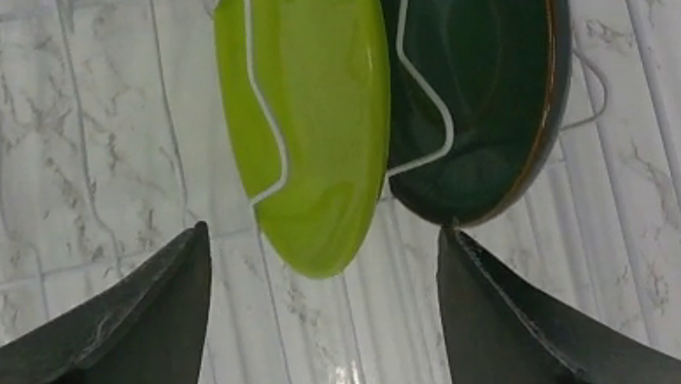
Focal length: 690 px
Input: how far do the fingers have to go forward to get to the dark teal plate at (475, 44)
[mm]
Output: Still 95 millimetres.
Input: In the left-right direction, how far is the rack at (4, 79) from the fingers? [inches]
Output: Probably 6 inches to the left.
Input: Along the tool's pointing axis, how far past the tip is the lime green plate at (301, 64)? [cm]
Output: Around 8 centimetres to go.
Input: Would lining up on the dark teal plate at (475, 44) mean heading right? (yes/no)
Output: Yes.
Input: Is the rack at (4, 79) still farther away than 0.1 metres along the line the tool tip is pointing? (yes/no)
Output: Yes.
